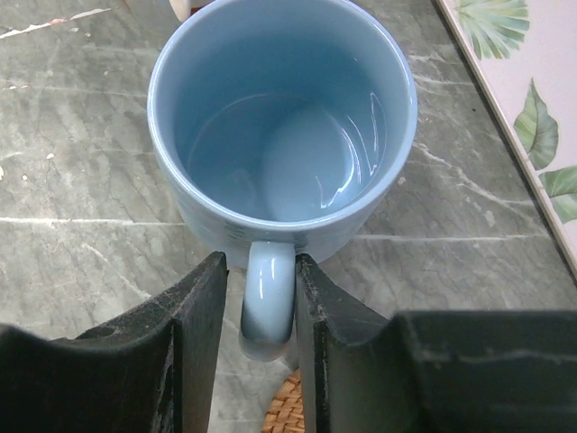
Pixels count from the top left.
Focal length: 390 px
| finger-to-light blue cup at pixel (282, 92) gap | 8.7 cm |
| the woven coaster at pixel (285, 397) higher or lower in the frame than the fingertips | lower |
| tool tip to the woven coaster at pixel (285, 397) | 8.4 cm |
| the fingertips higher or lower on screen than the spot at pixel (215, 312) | higher |
